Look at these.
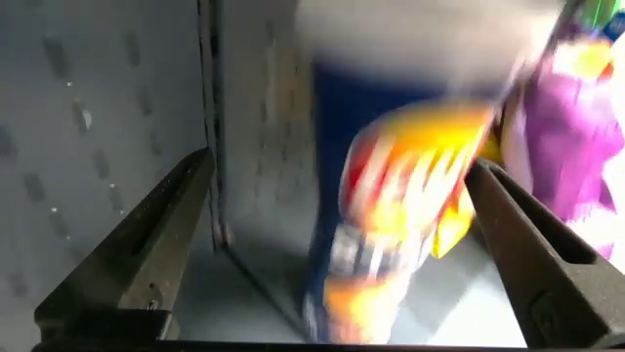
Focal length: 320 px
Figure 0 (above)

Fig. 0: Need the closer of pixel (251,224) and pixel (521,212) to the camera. pixel (521,212)
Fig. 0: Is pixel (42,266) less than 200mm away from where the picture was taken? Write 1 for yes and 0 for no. 1
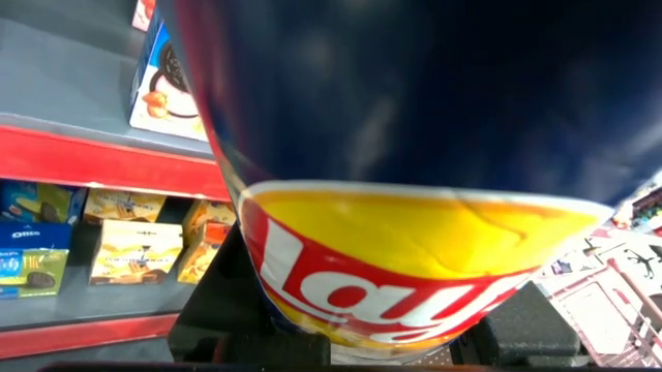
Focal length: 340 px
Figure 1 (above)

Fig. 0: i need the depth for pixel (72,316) roughly 62mm
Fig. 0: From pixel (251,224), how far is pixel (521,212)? roughly 203mm
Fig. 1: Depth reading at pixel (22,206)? roughly 529mm
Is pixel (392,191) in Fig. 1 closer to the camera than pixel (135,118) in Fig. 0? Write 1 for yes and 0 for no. 1
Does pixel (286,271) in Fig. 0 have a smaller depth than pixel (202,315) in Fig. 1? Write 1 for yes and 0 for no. 0
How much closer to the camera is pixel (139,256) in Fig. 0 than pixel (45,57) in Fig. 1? 218mm
